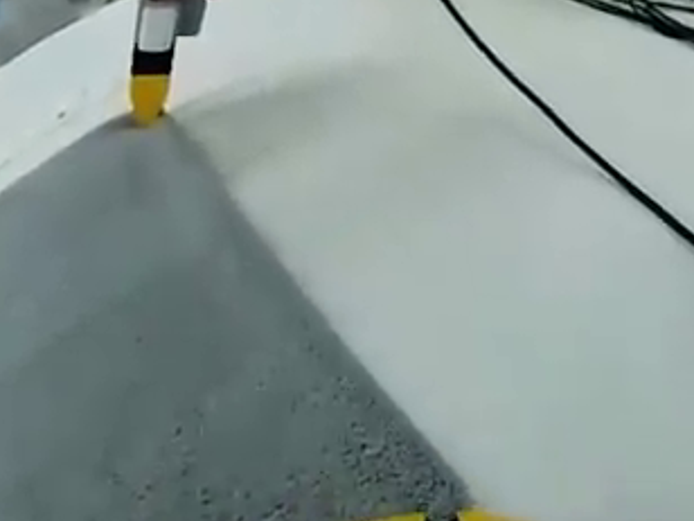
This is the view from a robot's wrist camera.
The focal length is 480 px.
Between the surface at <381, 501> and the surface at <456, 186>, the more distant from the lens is the surface at <456, 186>.
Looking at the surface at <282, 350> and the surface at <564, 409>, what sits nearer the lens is the surface at <564, 409>.
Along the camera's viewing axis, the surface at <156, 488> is 135 millimeters out.
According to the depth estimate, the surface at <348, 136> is 252 millimeters from the camera.
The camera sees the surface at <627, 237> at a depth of 174 millimeters.
